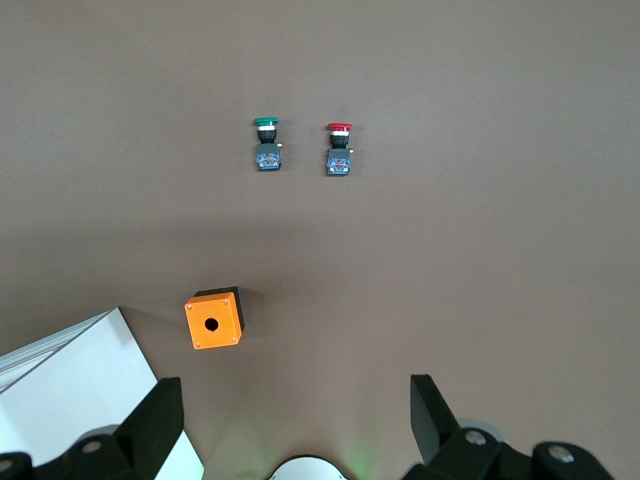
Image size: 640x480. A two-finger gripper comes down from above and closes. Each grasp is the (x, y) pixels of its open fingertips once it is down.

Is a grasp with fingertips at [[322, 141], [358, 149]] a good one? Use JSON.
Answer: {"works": true}

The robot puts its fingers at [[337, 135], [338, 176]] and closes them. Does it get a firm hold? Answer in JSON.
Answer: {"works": false, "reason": "finger_hits_object"}

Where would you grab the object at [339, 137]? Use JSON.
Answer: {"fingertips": [[322, 148], [356, 149]]}

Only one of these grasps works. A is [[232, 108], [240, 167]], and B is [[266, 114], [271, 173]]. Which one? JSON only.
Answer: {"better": "B", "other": "misses"}

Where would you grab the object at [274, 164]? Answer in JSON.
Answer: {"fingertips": [[251, 145], [287, 143]]}

